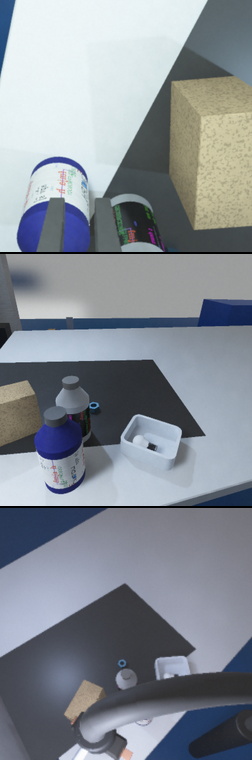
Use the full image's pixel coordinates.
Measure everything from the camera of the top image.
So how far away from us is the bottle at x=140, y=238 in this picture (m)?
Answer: 0.344 m
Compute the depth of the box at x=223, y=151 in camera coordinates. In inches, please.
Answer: 11.4 in
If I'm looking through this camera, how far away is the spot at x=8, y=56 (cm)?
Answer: 33.0 cm
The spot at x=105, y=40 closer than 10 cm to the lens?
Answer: no
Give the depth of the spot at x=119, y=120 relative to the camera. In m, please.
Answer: 0.374 m
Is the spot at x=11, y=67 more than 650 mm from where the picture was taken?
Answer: no
